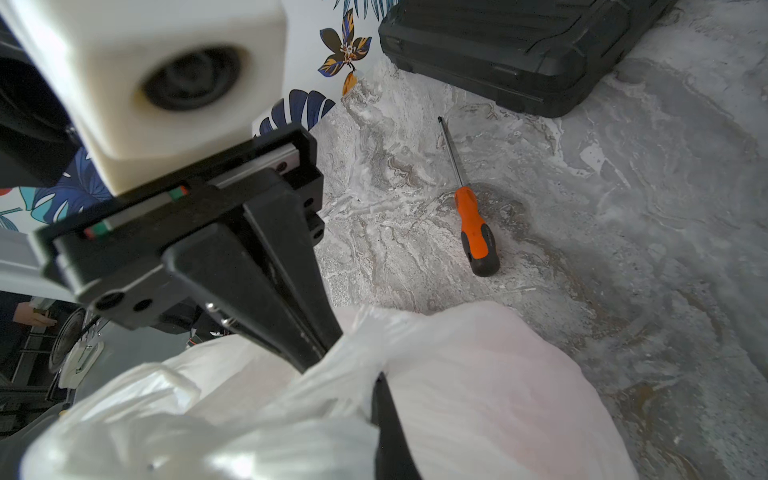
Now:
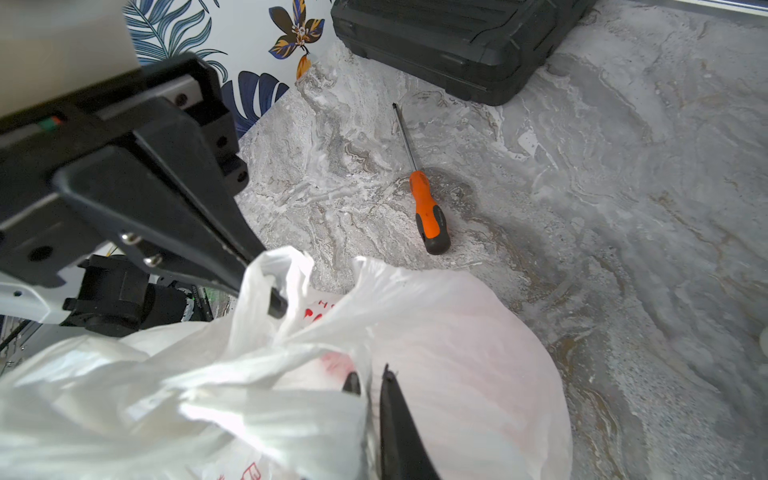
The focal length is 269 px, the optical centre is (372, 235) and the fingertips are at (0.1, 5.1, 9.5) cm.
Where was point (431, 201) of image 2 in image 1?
[478, 219]
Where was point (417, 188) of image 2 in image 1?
[463, 205]
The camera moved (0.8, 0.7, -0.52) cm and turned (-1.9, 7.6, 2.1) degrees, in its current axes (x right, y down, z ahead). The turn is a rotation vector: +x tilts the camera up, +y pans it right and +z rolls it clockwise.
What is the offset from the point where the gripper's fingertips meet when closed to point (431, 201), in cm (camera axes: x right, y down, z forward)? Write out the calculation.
In image 1: (478, 219)
Lens distortion: small
With the camera's turn undone = (478, 219) rotated by (1.9, -7.6, -2.1) degrees = (438, 208)
Disparity in x = 438 - 431 = 7 px, too small to triangulate
Depth by eye ≈ 32.1 cm
Right of the camera ≈ 7.0 cm
Down from the camera ≈ -3.8 cm
From the fingertips = (right, down, depth) - fingertips = (7.0, -3.8, 32.1) - (0.1, 5.1, 9.5) = (6.9, -8.9, 22.6) cm
Between the fingers? no
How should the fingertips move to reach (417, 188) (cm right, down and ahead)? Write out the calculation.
In image 1: (463, 205)
Lens distortion: small
With the camera's turn undone = (463, 205) rotated by (1.9, -7.6, -2.1) degrees = (424, 195)
Disparity in x = 424 - 417 = 7 px, too small to triangulate
Depth by eye ≈ 33.6 cm
Right of the camera ≈ 5.6 cm
Down from the camera ≈ -5.4 cm
From the fingertips = (right, down, depth) - fingertips = (5.6, -5.4, 33.6) - (0.1, 5.1, 9.5) = (5.5, -10.5, 24.1) cm
Between the fingers? no
